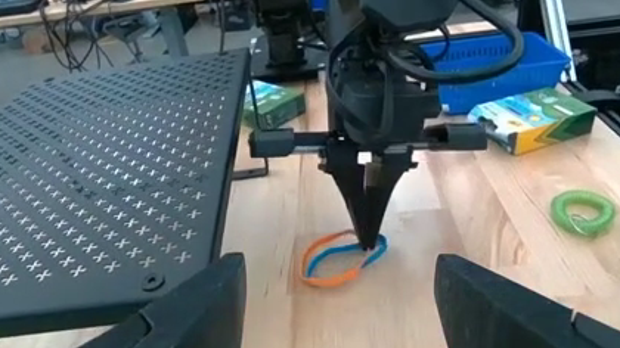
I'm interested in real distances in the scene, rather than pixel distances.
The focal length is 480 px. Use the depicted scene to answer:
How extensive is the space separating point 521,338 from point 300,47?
0.694 meters

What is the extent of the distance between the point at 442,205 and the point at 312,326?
0.572 ft

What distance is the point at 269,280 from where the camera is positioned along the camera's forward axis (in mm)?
381

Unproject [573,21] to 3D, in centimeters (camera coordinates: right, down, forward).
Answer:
(39.2, -22.7, 72.6)

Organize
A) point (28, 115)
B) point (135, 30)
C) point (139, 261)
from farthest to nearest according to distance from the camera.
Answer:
point (135, 30) → point (28, 115) → point (139, 261)

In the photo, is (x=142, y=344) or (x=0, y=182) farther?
(x=0, y=182)

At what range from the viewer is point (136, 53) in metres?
3.051

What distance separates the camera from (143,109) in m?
0.353

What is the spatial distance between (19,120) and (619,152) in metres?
0.541

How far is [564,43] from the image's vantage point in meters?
0.634

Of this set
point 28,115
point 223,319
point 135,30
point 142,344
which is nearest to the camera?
point 142,344

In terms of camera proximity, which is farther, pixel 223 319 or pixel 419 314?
pixel 419 314

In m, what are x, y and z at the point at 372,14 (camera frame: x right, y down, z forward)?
(0.036, -0.093, 0.284)

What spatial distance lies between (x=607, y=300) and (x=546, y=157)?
0.190 m

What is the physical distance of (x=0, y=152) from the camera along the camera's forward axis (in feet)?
1.068

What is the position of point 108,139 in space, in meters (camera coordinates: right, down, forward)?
(-0.136, -0.023, 0.320)

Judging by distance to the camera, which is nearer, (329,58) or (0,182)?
(0,182)

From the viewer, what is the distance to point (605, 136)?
0.501 meters

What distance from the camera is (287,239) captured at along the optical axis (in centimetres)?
42.2

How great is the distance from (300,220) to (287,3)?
353 millimetres

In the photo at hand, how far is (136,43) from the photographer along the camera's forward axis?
3.258 metres

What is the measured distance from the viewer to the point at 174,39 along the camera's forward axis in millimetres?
2265

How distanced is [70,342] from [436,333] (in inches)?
10.62
